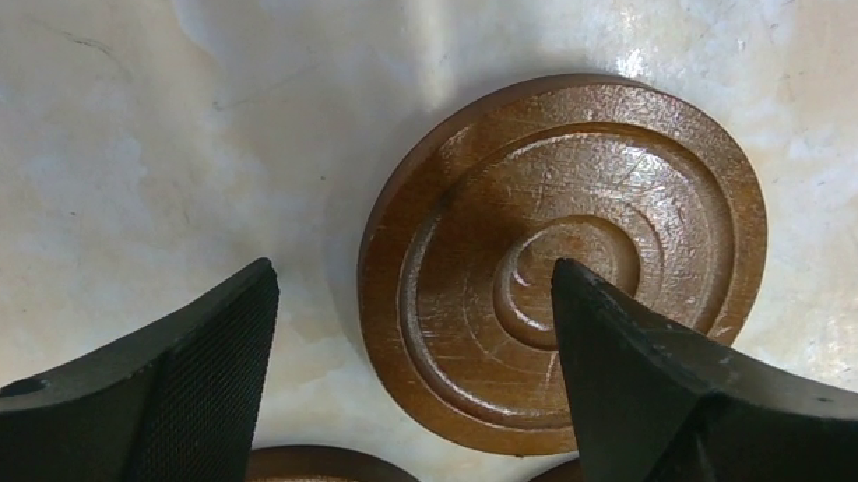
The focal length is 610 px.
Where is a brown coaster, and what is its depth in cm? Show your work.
Position in the image: (583, 169)
Endpoints: (378, 373), (729, 136)
Span in pixels = sqrt((729 - 378)^2 + (373 - 136)^2) = 424 px
Physical span ≈ 10.7 cm
Distance = focal length * physical span / span in pixels = 610 * 10.7 / 424 = 15.4 cm
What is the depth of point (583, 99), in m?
0.139
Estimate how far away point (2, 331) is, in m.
0.149
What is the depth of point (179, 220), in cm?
14.5
